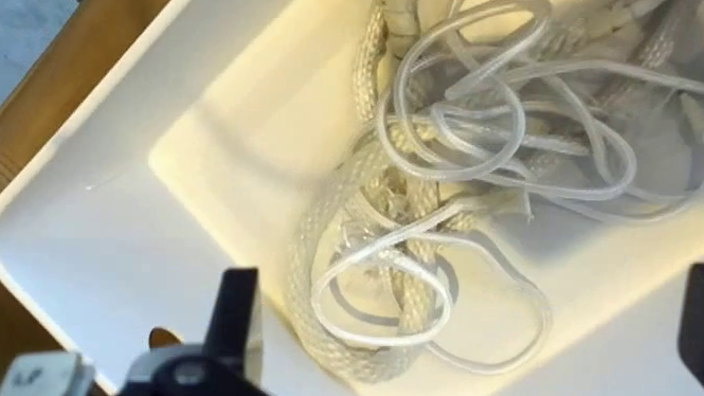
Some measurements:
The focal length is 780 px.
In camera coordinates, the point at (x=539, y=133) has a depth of 449 millimetres.
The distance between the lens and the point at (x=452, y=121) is 456 millimetres.
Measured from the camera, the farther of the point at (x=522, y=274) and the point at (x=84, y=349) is the point at (x=522, y=274).
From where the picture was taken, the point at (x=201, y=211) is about 498 millimetres away.
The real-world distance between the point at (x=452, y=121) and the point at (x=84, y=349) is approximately 238 millimetres.
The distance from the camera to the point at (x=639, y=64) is 427 millimetres.
